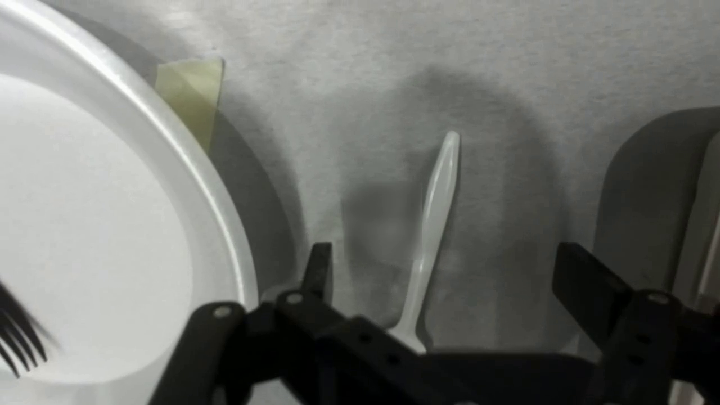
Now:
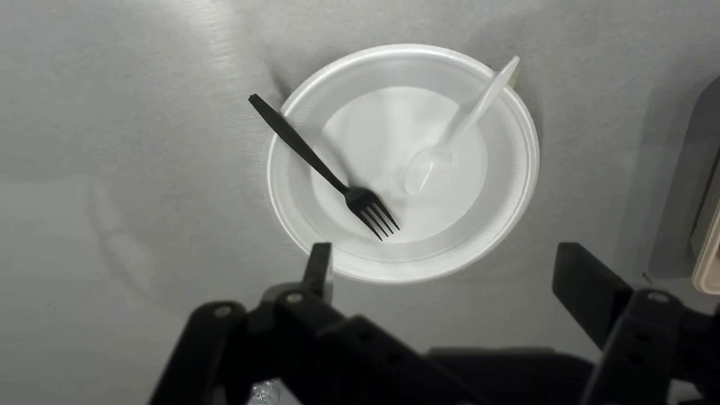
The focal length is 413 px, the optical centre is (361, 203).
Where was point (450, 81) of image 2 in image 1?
[37, 59]
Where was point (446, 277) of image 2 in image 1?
out of view
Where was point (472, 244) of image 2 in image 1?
out of view
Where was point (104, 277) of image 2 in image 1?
out of view
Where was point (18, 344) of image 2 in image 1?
out of view
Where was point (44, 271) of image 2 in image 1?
out of view
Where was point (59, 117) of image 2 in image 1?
out of view
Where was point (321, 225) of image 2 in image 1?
out of view
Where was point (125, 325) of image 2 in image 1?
out of view
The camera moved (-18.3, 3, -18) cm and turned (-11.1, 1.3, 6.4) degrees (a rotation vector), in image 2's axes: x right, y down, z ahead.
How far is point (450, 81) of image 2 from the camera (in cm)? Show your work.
In image 1: (37, 59)
Lens distortion: small
With the camera's turn undone = (37, 59) rotated by (11.1, -1.3, -6.4) degrees = (-27, 1)
Parallax in x = -27 - 450 = -477 px
Pixels from centre = -27 - 361 = -388 px
Depth = (focal length * move right - pixels from centre * move ahead) / parallax = (413 * (-18.3) - (-388) * (-18)) / (-477) = (-7557.9 - 6984) / (-477) = -14541.9 / (-477) = 30.5 cm
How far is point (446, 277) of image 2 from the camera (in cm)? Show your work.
In image 1: out of view, so can't triangulate
Depth: about 43.9 cm
